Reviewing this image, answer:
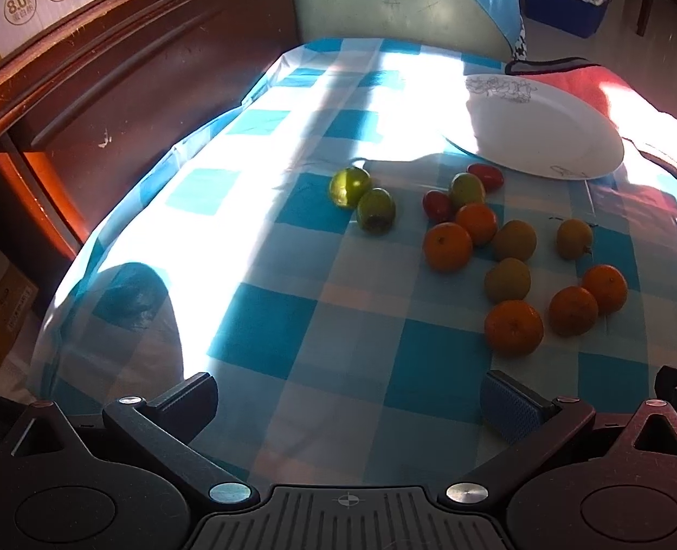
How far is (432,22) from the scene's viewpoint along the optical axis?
47.0 cm

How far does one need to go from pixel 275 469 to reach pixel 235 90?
40.7 centimetres

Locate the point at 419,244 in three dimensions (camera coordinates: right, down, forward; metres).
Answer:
(0.056, -0.021, 0.280)

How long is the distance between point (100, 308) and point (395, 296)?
8.61 inches

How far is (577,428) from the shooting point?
0.245 feet

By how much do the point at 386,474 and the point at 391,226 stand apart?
0.545 ft

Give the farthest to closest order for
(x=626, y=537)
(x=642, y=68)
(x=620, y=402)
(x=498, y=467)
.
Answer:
(x=642, y=68)
(x=620, y=402)
(x=498, y=467)
(x=626, y=537)

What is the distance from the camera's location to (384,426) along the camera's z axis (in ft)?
0.68

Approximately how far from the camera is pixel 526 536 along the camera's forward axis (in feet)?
0.15

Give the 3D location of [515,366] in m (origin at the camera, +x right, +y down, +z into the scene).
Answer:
(0.104, 0.054, 0.218)

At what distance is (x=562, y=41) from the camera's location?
131.6cm

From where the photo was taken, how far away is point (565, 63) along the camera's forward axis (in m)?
0.42

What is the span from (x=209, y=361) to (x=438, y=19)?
1.674 feet

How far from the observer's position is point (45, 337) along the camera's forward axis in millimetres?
254

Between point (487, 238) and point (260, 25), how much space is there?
39.2 centimetres

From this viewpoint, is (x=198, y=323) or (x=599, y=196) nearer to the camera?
(x=198, y=323)

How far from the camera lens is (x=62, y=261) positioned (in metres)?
0.30

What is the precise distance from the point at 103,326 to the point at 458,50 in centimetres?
54.0

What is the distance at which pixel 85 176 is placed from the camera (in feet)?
0.87

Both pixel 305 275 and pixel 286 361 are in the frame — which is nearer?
pixel 286 361

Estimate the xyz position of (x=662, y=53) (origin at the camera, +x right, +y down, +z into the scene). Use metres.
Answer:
(1.695, -1.180, 1.370)

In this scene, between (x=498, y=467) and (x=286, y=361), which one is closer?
(x=498, y=467)

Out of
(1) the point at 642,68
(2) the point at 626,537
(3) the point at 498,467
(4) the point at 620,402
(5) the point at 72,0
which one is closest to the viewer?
(2) the point at 626,537
